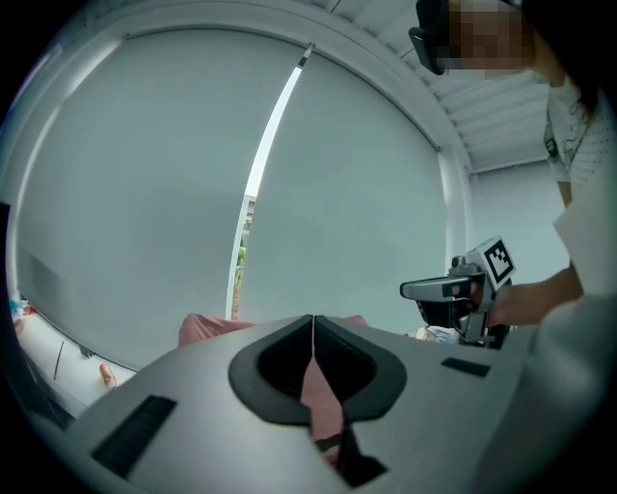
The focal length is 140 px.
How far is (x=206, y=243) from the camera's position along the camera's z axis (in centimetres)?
42.4

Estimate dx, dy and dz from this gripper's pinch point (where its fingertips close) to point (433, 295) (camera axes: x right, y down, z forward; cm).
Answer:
(16.4, 1.6, 5.2)

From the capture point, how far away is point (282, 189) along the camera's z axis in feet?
1.746

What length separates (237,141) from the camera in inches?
17.94

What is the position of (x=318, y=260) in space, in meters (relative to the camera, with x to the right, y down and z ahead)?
(0.035, 0.056, 0.587)

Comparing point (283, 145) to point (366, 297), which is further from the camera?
point (366, 297)

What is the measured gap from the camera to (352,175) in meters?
0.667

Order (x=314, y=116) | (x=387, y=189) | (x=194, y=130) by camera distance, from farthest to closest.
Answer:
(x=387, y=189) → (x=314, y=116) → (x=194, y=130)

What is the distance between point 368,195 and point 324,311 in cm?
60.9

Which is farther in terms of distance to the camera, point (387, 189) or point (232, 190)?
point (387, 189)

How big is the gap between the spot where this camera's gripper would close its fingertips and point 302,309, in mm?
488

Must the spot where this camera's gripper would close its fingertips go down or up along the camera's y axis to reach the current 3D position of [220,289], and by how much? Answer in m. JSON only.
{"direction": "down", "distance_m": 0.095}

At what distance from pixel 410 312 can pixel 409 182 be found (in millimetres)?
928

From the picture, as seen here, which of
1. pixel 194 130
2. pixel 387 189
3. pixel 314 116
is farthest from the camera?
pixel 387 189

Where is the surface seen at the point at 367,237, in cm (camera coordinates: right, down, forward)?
(28.8, -4.2, 69.6)

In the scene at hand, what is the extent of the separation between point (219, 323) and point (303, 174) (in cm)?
61.4

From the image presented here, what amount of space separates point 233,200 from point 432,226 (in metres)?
1.416

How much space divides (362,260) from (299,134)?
2.158 ft

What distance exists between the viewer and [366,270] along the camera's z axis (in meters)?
0.691

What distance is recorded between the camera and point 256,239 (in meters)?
0.494

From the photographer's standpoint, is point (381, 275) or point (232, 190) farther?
point (381, 275)

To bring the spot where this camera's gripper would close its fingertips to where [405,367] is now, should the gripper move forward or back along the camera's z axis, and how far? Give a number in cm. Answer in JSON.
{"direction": "back", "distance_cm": 6.8}

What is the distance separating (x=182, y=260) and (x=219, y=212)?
204 mm

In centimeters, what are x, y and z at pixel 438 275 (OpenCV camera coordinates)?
(116.6, 26.6, 105.9)

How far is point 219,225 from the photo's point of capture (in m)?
0.441

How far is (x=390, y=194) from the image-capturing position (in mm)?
785

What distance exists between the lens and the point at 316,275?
583 millimetres
